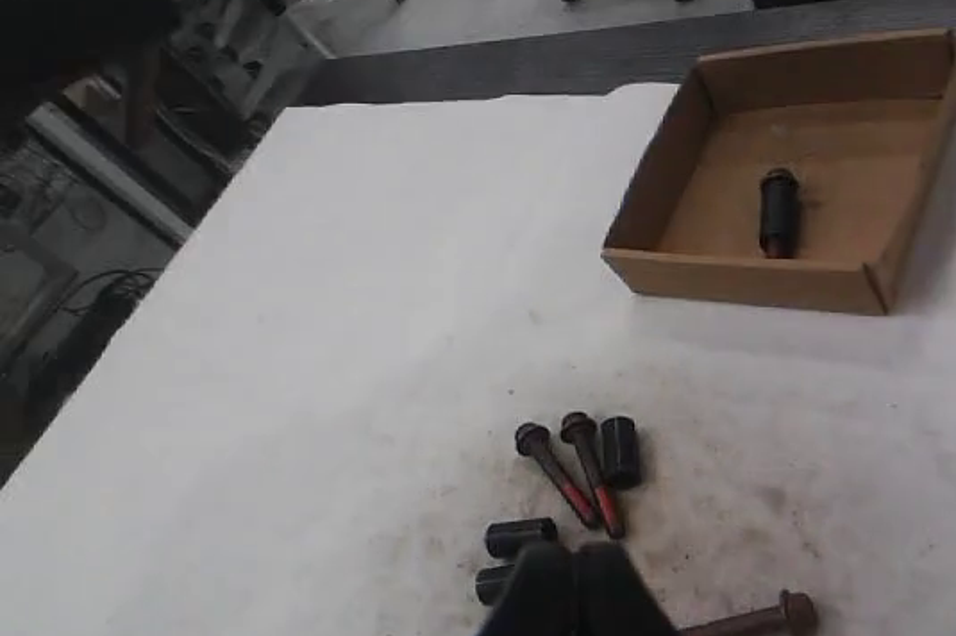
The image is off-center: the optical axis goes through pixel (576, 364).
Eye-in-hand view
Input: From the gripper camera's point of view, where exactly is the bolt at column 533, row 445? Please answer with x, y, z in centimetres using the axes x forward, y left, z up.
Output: [48.1, 2.1, -4.5]
